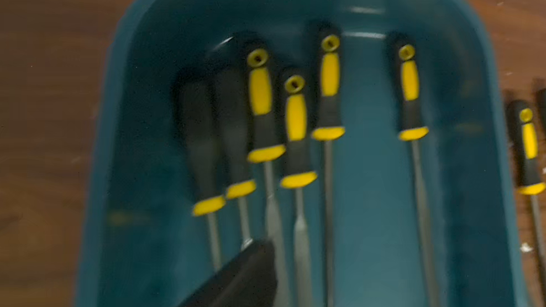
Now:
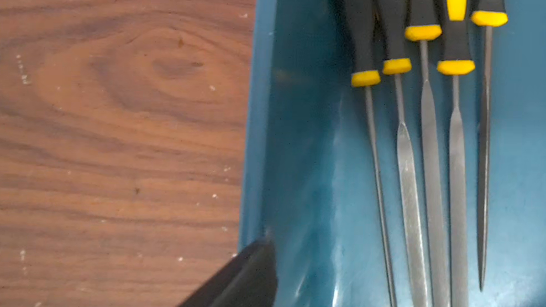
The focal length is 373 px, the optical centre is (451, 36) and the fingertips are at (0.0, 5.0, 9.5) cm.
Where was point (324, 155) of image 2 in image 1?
[164, 287]
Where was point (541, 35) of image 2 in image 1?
[376, 138]
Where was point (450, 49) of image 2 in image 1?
[292, 165]
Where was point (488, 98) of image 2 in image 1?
[330, 202]
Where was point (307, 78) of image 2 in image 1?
[146, 216]
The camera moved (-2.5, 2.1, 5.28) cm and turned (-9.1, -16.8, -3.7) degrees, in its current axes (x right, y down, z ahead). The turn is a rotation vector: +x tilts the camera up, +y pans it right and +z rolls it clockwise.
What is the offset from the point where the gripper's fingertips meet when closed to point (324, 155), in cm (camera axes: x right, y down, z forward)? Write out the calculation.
Same point in image 1: (164, 287)
Lens distortion: small, but non-square pixels can throw off triangulation
Estimated depth ≈ 16.1 cm
Right of the camera ≈ -5.5 cm
Down from the camera ≈ 4.8 cm
Offset = (right, down, depth) - fingertips = (-5.5, 4.8, 16.1) - (0.0, 5.0, 9.5) = (-5.5, -0.2, 6.6) cm
Between the fingers? no
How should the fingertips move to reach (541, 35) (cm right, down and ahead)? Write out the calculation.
Same point in image 1: (376, 138)
Lens distortion: small
Without the rotation = (376, 138) rotated by (9.1, 16.8, 3.7) degrees = (483, 74)
Parallax in x = 483 - 541 = -58 px
Pixels from centre = 483 - 451 = 32 px
Depth = (focal length * move right - pixels from centre * move ahead) / parallax = (373 * (-2.5) - 32 * 5.28) / (-58) = (-932.5 - 168.96) / (-58) = -1101.46 / (-58) = 19.0 cm
Right of the camera = (x - centre x) * depth / focal length = (541 - 451) * 19.0 / 373 = 4.6 cm
Down from the camera = (y - centre y) * depth / focal length = (35 - 36) * 19.0 / 373 = -0.1 cm
Offset = (right, down, depth) - fingertips = (4.6, -0.1, 19.0) - (0.0, 5.0, 9.5) = (4.6, -5.1, 9.5) cm
Between the fingers? no
